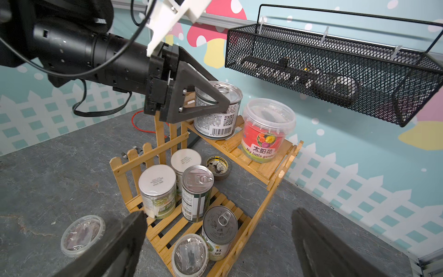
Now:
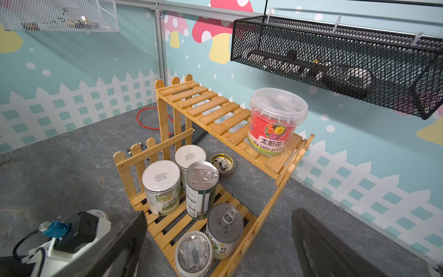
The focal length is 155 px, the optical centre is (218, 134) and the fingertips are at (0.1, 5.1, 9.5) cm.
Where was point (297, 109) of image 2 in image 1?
[286, 120]
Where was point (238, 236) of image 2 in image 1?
[233, 237]
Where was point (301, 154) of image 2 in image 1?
[290, 160]
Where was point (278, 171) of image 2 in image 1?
[269, 177]
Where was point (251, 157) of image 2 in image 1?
[244, 163]
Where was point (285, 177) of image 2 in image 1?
[276, 183]
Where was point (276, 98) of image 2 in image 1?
[268, 108]
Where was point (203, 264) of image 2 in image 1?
[199, 266]
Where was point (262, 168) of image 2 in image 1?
[255, 174]
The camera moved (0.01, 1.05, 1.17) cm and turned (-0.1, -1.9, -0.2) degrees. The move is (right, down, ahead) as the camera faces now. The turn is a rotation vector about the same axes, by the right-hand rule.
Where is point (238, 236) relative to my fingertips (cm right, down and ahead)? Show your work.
Match in image 1: (233, 237)
Lens distortion: small
Corrected for the turn = (233, 237) rotated by (0.1, 1.9, 0.2) degrees = (238, 237)
Disparity in y = 237 − 236 = 1 px, too small to triangulate
Estimated depth ≈ 30.2 cm
Right of the camera ≈ 4.0 cm
Down from the camera ≈ 18.6 cm
From the fingertips = (right, down, depth) − fingertips = (4.0, 18.6, 30.2) − (0.1, 5.1, 9.5) = (3.9, 13.5, 20.7) cm
Between the fingers? no
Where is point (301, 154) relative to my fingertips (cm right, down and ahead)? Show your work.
Match in image 1: (290, 160)
Lens distortion: small
Corrected for the turn = (290, 160) rotated by (0.1, 1.9, 0.2) degrees = (296, 160)
Disparity in y = 160 − 154 = 6 px, too small to triangulate
Estimated depth ≈ 20.8 cm
Right of the camera ≈ 11.2 cm
Down from the camera ≈ 2.5 cm
From the fingertips = (right, down, depth) − fingertips = (11.2, 2.5, 20.8) − (0.1, 5.1, 9.5) = (11.1, -2.6, 11.3) cm
Between the fingers? no
